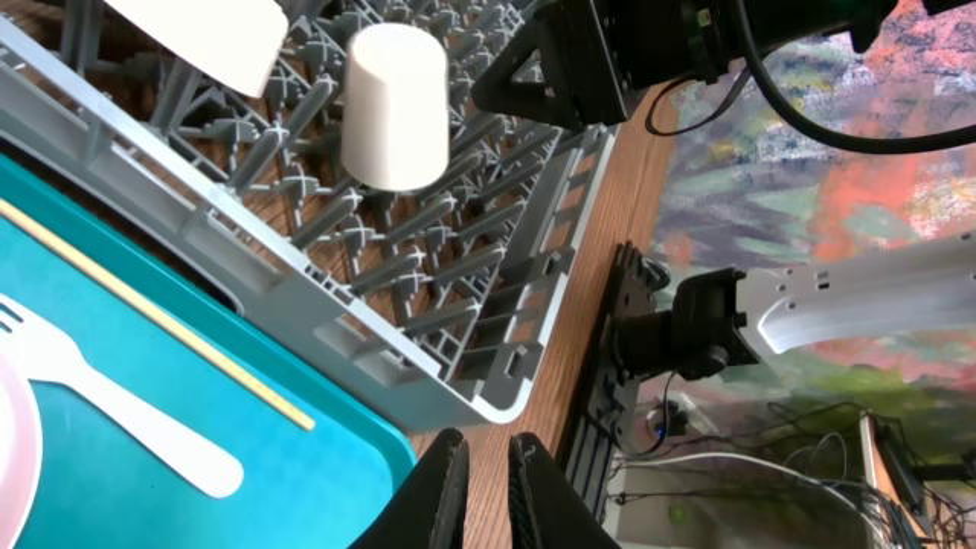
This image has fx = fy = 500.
For the tool tip to get to the pink plate at pixel (28, 464), move it 20.7 centimetres left, 10.2 centimetres down and 9.0 centimetres forward.
To bring the tool in line with the fork at pixel (41, 349), nudge it left.
In the gripper's forward direction, the gap from the tips to the fork at pixel (41, 349) measures 13.0 centimetres.
